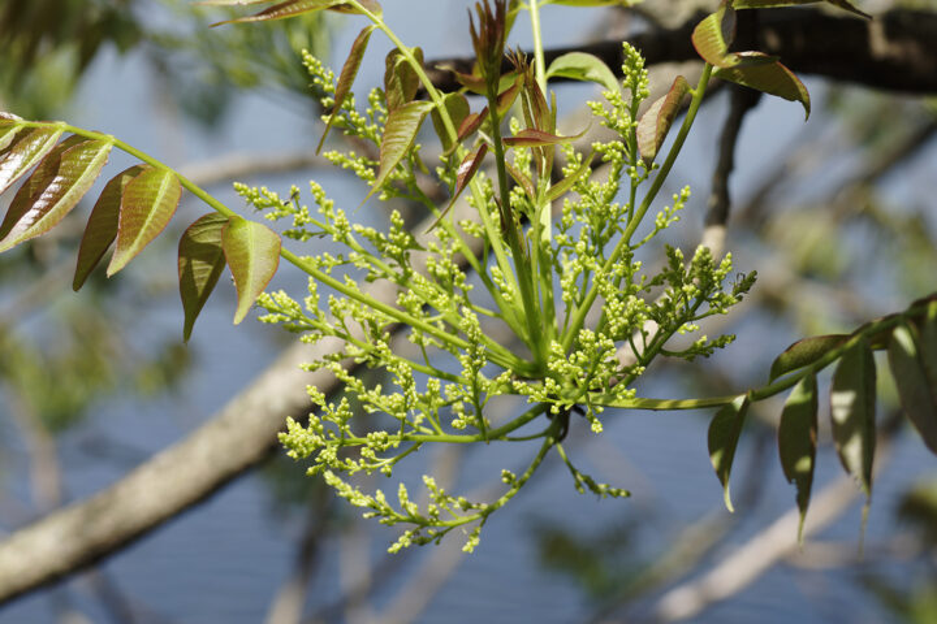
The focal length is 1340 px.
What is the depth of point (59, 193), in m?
0.38
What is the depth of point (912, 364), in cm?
35.1
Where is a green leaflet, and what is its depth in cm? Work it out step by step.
Location: (799, 441)
Opposite edges: (798, 536), (801, 380)
Span in pixels = sqrt((801 - 798)^2 + (536 - 380)^2) = 156 px
True span: about 4.3 cm
Depth = focal length * true span / span in pixels = 1340 * 4.3 / 156 = 36.9 cm
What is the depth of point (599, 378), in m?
0.39
